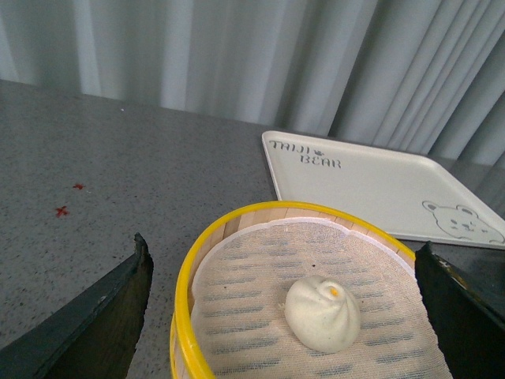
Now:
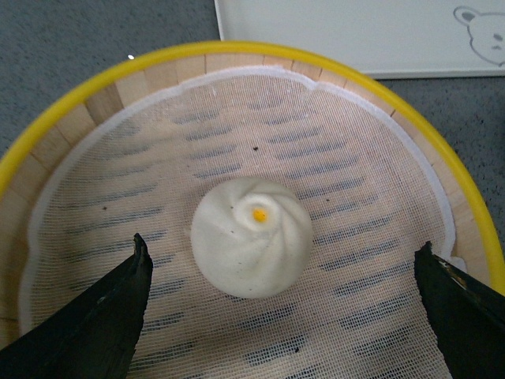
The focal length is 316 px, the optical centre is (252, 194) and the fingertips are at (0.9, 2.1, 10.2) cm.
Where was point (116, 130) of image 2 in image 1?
[231, 243]
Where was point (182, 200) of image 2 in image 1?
[272, 289]
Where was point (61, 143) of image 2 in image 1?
[208, 245]
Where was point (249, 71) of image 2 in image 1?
[309, 220]
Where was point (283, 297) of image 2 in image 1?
[343, 358]
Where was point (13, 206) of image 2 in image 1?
[189, 276]
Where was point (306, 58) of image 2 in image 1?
[344, 216]
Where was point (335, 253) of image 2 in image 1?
[372, 335]
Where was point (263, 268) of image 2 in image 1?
[338, 323]
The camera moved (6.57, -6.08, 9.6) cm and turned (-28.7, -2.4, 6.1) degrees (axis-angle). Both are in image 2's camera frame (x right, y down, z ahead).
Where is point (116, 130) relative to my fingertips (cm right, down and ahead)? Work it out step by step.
In image 1: (231, 243)
Lens distortion: small
Corrected for the turn = (231, 243) rotated by (28.7, 2.4, -6.1) degrees = (241, 81)
Parallax in x = 241 - 116 = 125 px
Pixels from centre = 241 - 252 = -11 px
Depth = (focal length × move right - pixels from centre × move ahead) / parallax = (316 × 6.57 - (-11) × 9.6) / 125 = (2076.12 - (-105.6)) / 125 = 2181.72 / 125 = 17.5 cm
Right of the camera = (x - centre x) × depth / focal length = (116 - 252) × 17.5 / 316 = -7.5 cm
Down from the camera = (y - centre y) × depth / focal length = (130 - 194) × 17.5 / 316 = -3.5 cm
From the fingertips = (right, down, depth) - fingertips = (-7.5, -3.5, 17.5) - (0.9, 2.1, 10.2) = (-8.4, -5.6, 7.3) cm
If I closed now, would that point be between the fingertips? no
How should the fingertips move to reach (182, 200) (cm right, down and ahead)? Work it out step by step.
In image 1: (272, 289)
Lens distortion: small
Corrected for the turn = (272, 289) rotated by (28.7, 2.4, -6.1) degrees = (286, 124)
Parallax in x = 286 - 182 = 104 px
Pixels from centre = 286 - 252 = 34 px
Depth = (focal length × move right - pixels from centre × move ahead) / parallax = (316 × 6.57 - 34 × 9.6) / 104 = (2076.12 - 326.4) / 104 = 1749.72 / 104 = 16.8 cm
Right of the camera = (x - centre x) × depth / focal length = (182 - 252) × 16.8 / 316 = -3.7 cm
Down from the camera = (y - centre y) × depth / focal length = (200 - 194) × 16.8 / 316 = 0.3 cm
From the fingertips = (right, down, depth) - fingertips = (-3.7, 0.3, 16.8) - (0.9, 2.1, 10.2) = (-4.6, -1.8, 6.6) cm
If I closed now, would that point be between the fingertips? no
